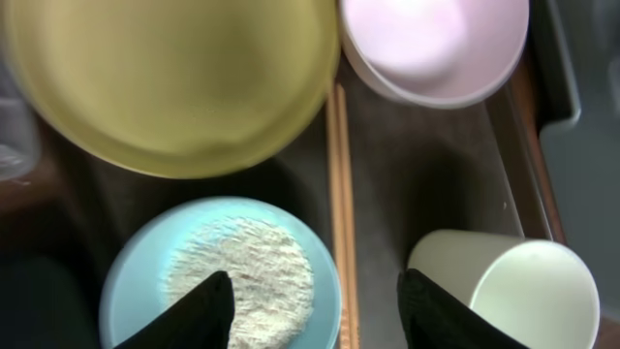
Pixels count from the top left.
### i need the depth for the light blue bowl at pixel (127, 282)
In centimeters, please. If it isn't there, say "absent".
17.5

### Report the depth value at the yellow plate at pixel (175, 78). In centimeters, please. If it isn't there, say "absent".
20.2

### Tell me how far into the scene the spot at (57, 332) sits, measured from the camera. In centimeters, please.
19.3

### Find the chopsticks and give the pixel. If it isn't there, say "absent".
(341, 195)

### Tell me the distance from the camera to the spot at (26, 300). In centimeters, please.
19.0

